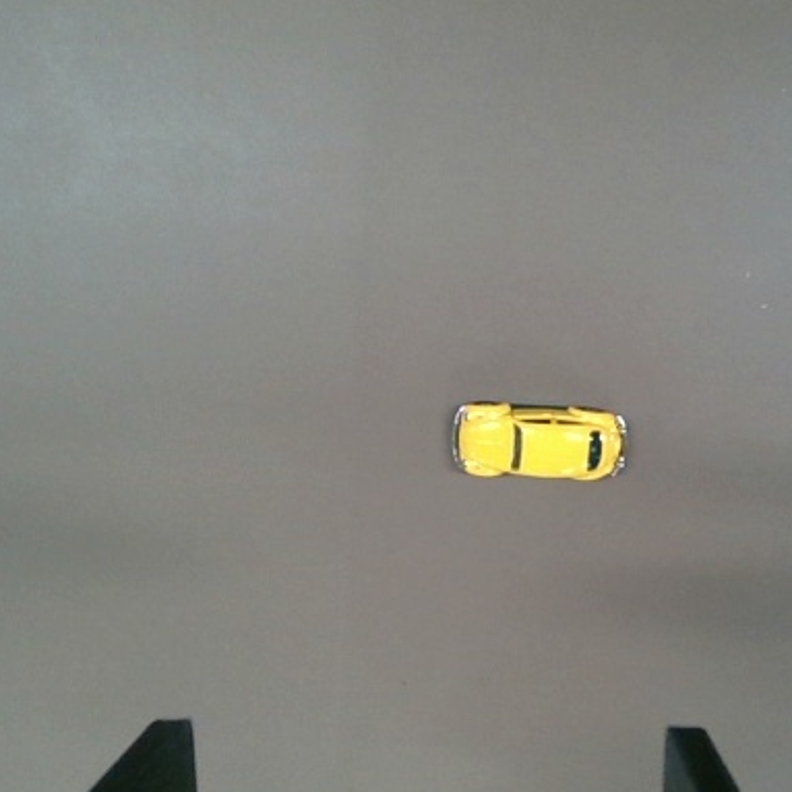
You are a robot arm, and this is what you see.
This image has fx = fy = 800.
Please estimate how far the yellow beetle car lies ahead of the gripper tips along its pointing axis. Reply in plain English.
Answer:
The gripper's remaining advance to be level with the yellow beetle car is 13.8 inches.
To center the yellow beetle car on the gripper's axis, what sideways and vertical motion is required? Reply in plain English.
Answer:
Depth aside, aligning with the yellow beetle car needs a move of 0.8 inches right and 1.1 inches up.
